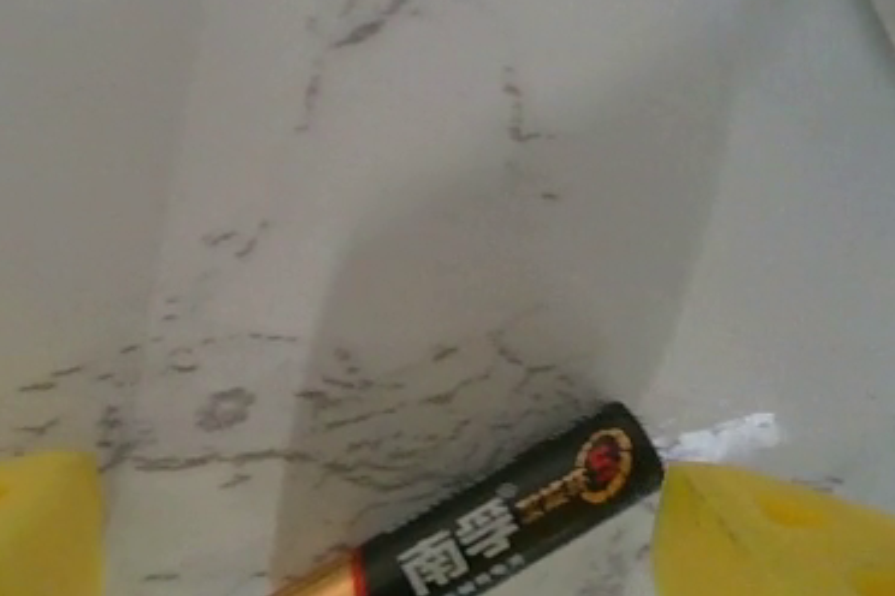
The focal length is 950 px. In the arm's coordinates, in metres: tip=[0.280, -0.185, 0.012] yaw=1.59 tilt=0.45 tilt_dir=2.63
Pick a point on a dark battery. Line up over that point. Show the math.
Dark battery: pixel (465, 546)
Where the gripper would land: (385, 508)
Error right in the picture ≈ 0.007 m
Error up in the picture ≈ -0.003 m
Picture right, in the arm's axes = (cos(yaw), sin(yaw)) = (cos(1.59), sin(1.59)) = (-0.019, 1.000)
Picture up, in the arm's axes = (-sin(yaw), cos(yaw)) = (-1.000, -0.019)
Move = error right × picture right + error up × picture up = 0.007 × (-0.019, 1.000) + (-0.003) × (-1.000, -0.019) = (0.003, 0.007) m
Target = tip + move = (0.280, -0.185) + (0.003, 0.007) = (0.283, -0.178) m
Distance to move = √(0.003² + 0.007²) = 0.008 m
Lined up already (within 0.02 m)? 0.008 < 0.02, so yes
